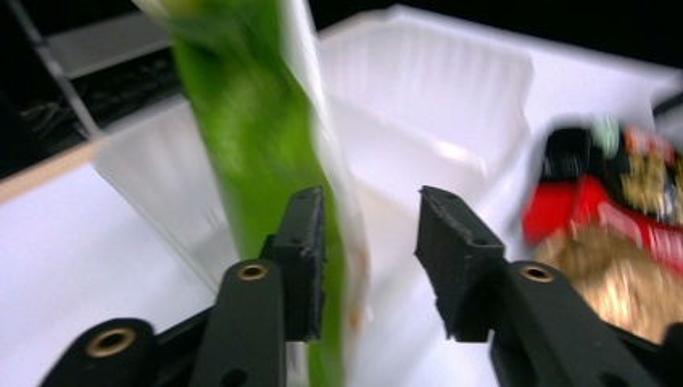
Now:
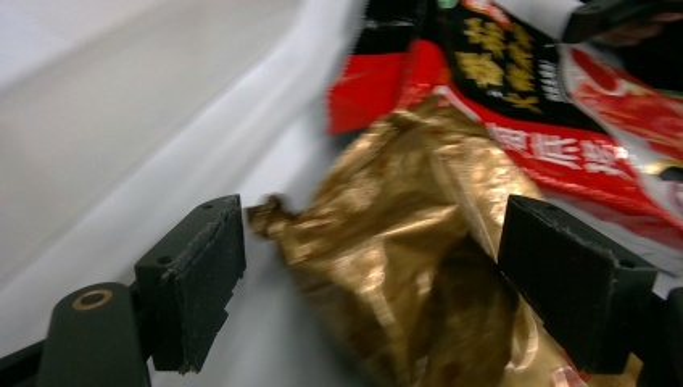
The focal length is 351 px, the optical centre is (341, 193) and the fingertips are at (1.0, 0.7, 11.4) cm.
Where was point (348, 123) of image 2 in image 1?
[536, 231]
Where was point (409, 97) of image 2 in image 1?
[578, 216]
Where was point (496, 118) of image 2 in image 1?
[651, 222]
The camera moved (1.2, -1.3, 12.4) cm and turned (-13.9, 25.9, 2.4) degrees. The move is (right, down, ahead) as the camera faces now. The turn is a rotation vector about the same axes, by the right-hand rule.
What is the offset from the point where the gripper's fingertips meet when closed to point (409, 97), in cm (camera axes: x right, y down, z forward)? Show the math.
Same point in image 1: (578, 216)
Lens distortion: small
With the camera's turn undone = (578, 216) rotated by (13.9, -25.9, -2.4) degrees = (391, 127)
Shift in y = 127 - 97 = 30 px
Pixels from centre = 127 - 193 = -66 px
Depth = (focal length * move down - pixels from centre * move ahead) / shift = (351 * (-1.3) - (-66) * 12.4) / 30 = (-456.3 - (-818.4)) / 30 = 362.1 / 30 = 12.1 cm
Right of the camera = (x - centre x) * depth / focal length = (409 - 341) * 12.1 / 351 = 2.3 cm
Down from the camera = (y - centre y) * depth / focal length = (97 - 193) * 12.1 / 351 = -3.3 cm
Offset = (right, down, depth) - fingertips = (2.3, -3.3, 12.1) - (1.0, 0.7, 11.4) = (1.3, -4.0, 0.7) cm
If I closed now, would that point be between the fingertips? no
